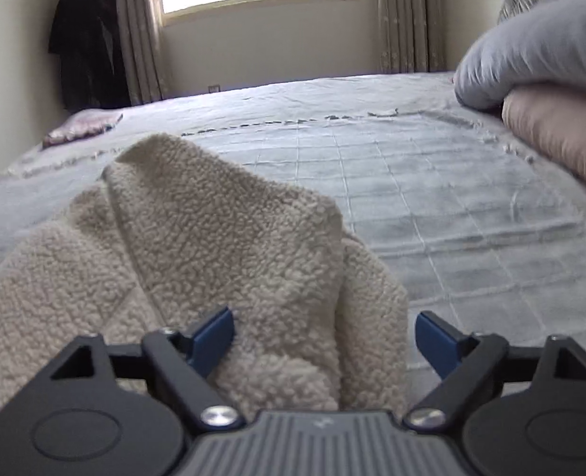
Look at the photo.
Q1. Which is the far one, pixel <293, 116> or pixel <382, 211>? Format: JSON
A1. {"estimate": "pixel <293, 116>"}

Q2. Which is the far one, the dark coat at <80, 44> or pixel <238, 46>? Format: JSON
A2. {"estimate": "pixel <238, 46>"}

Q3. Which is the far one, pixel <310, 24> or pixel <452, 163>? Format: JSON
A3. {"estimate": "pixel <310, 24>"}

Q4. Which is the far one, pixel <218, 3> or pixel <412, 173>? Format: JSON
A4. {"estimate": "pixel <218, 3>"}

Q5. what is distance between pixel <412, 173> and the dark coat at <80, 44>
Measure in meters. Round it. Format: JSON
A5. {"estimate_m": 2.2}

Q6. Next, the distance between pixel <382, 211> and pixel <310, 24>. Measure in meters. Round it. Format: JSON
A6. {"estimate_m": 2.1}

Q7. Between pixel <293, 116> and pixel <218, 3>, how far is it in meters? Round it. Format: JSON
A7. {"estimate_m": 1.8}

